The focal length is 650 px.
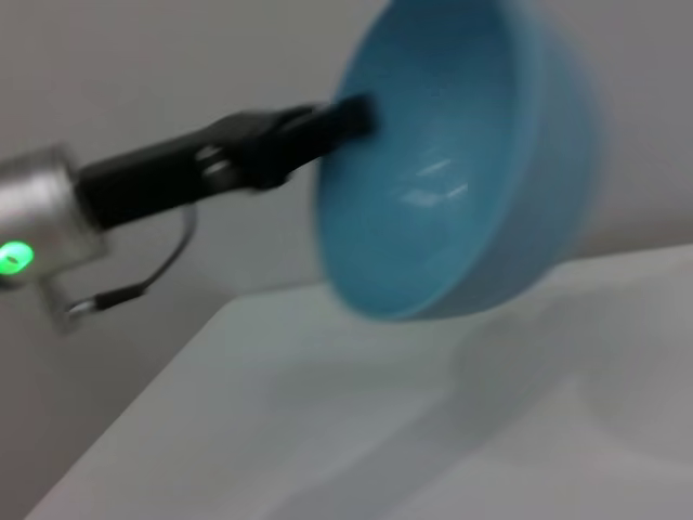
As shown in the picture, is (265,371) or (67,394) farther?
(67,394)

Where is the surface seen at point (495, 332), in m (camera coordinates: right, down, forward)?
(0.104, 0.052, 0.484)

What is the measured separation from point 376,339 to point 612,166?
0.794 feet

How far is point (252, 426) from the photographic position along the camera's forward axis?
582mm

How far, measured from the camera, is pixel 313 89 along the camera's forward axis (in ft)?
1.828

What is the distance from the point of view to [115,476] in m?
0.666

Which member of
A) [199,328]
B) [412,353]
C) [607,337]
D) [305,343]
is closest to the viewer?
[607,337]

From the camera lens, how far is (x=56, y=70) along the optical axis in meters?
0.741

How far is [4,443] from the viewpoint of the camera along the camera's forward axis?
120.7 cm

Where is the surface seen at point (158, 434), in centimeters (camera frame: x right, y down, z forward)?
(-20.3, 18.1, 68.7)

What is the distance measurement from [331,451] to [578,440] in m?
0.190

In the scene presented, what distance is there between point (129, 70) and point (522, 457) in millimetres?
538

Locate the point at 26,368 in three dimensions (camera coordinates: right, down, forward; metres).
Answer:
(-0.598, 0.196, 1.211)

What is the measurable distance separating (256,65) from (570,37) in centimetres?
27.6

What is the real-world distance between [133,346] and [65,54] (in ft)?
2.083

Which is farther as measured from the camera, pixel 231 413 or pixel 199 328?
pixel 199 328

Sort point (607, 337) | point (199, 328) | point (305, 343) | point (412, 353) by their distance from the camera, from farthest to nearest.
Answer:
1. point (199, 328)
2. point (305, 343)
3. point (412, 353)
4. point (607, 337)

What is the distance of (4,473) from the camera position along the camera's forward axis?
4.036 ft

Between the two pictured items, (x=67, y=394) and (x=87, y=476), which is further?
(x=67, y=394)

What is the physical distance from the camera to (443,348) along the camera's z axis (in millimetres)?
507

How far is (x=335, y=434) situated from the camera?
0.496 metres

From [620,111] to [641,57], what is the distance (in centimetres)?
3.7

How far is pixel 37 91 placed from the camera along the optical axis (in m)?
0.790
